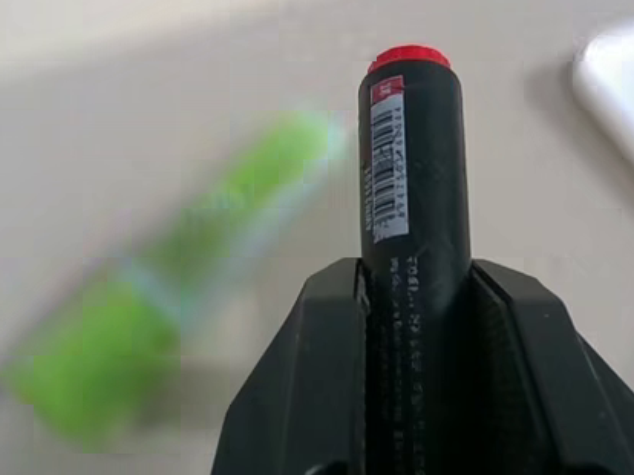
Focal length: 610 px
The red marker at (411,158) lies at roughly 0.10 m from the camera.
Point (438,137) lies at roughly 0.10 m from the camera.
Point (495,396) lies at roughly 0.07 m from the camera.
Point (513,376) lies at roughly 0.07 m from the camera.
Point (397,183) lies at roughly 0.10 m from the camera.
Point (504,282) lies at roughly 0.08 m from the camera.
